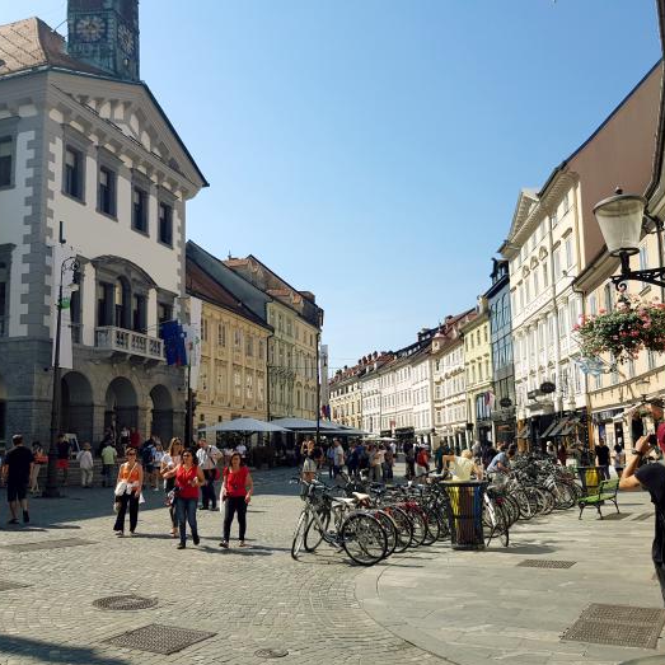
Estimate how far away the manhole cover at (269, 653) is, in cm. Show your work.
Endpoints: (254, 653), (288, 653)
Actual size ~ 27.7 cm
Apparent size = 288 - 254 = 34 px
Focal length ~ 750 px
Depth = focal length * actual size / apparent size = 750 * 27.7 / 34 = 611.0 cm
